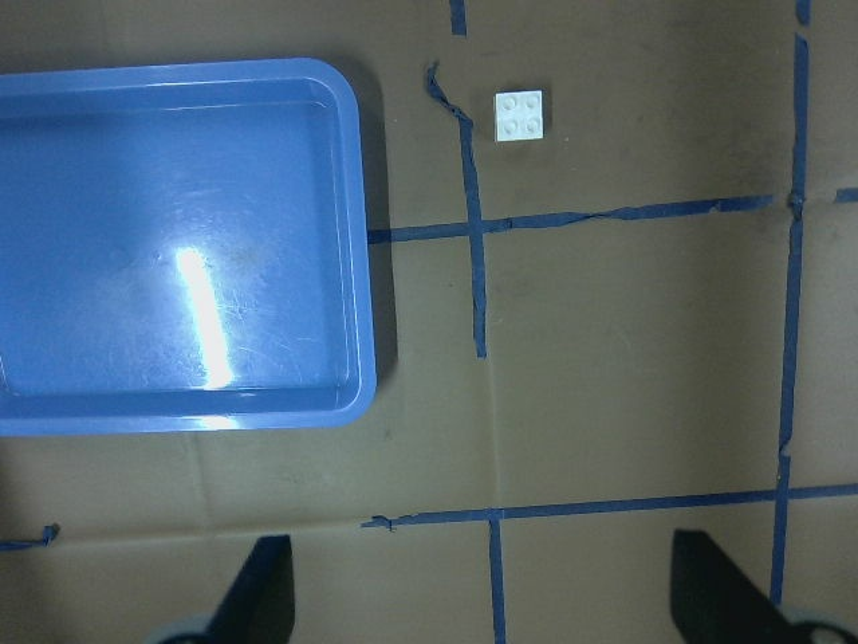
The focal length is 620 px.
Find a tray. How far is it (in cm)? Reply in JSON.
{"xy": [185, 274], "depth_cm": 48.3}
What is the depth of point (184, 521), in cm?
53.6
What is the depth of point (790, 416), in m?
0.499
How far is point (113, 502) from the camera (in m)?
0.534
